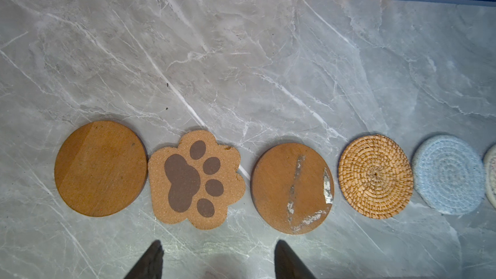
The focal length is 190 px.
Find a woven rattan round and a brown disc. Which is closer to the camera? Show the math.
Woven rattan round: at (376, 176), depth ≈ 26.6 cm
Brown disc: at (101, 164), depth ≈ 23.8 cm
Compare the depths: 23.8 < 26.6
Closer to the camera: brown disc
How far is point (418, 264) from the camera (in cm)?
26.1
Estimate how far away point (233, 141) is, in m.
0.26
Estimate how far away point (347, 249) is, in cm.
25.7
